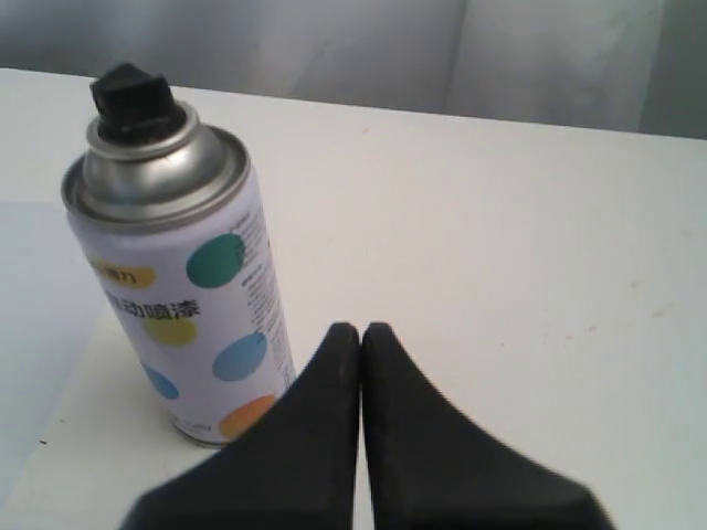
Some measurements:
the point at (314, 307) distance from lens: 31.7 centimeters.
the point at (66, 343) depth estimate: 29.6 centimeters.
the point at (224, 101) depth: 50.1 centimeters.
